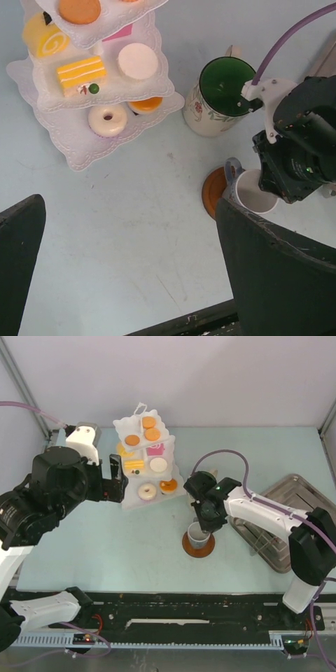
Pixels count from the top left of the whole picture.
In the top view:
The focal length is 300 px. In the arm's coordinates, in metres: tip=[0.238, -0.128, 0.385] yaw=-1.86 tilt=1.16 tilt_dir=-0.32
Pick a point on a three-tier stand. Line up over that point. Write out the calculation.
Three-tier stand: at (71, 150)
Going straight down, the gripper lands at: (112, 239)
Error right in the image: about -0.073 m
Error up in the image: about 0.148 m
Image right, in the arm's axes = (cos(yaw), sin(yaw)) = (cos(-1.86), sin(-1.86)) = (-0.285, -0.958)
Image up, in the arm's axes = (-sin(yaw), cos(yaw)) = (0.958, -0.285)
Move = error right * image right + error up * image up = -0.073 * (-0.285, -0.958) + 0.148 * (0.958, -0.285) = (0.163, 0.028) m
New position = tip + move = (0.238, -0.128) + (0.163, 0.028) = (0.401, -0.100) m
Length of the move = sqrt(0.163^2 + 0.028^2) = 0.165 m
Lined up to begin with (within 0.02 m)? 0.165 >= 0.02, so no
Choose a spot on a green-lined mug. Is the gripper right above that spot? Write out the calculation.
Green-lined mug: at (220, 87)
Going straight down, the gripper lands at: (112, 239)
Error right in the image: about 0.168 m
Error up in the image: about 0.232 m
Image right, in the arm's axes = (cos(yaw), sin(yaw)) = (cos(-1.86), sin(-1.86)) = (-0.285, -0.958)
Image up, in the arm's axes = (-sin(yaw), cos(yaw)) = (0.958, -0.285)
Move = error right * image right + error up * image up = 0.168 * (-0.285, -0.958) + 0.232 * (0.958, -0.285) = (0.174, -0.227) m
New position = tip + move = (0.238, -0.128) + (0.174, -0.227) = (0.412, -0.355) m
Length of the move = sqrt(0.174^2 + (-0.227)^2) = 0.286 m
Lined up (within 0.02 m)? 0.286 >= 0.02, so no
